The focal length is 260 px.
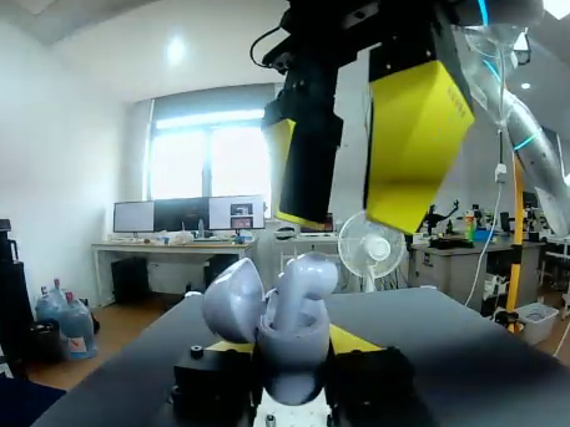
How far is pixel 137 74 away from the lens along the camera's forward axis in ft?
7.38

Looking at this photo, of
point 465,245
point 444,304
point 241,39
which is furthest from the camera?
point 241,39

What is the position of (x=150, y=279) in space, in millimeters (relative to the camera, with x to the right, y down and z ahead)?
(-1600, 761, 2749)

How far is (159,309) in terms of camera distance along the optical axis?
7.676 ft

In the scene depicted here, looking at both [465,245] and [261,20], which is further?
[261,20]

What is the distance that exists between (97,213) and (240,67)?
221.8 cm

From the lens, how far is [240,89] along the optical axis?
2.91 meters

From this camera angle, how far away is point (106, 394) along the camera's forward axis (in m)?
0.21

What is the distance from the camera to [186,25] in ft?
5.59

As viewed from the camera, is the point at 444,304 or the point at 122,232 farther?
the point at 122,232

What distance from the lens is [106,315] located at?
6.693 ft

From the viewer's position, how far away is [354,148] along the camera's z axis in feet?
9.23

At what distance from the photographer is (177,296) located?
8.887 ft

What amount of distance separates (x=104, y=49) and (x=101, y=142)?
3.666ft

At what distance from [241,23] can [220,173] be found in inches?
67.42

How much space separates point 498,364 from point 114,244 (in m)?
2.72

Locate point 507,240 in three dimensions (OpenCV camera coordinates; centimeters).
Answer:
(169.8, 18.4, 147.2)
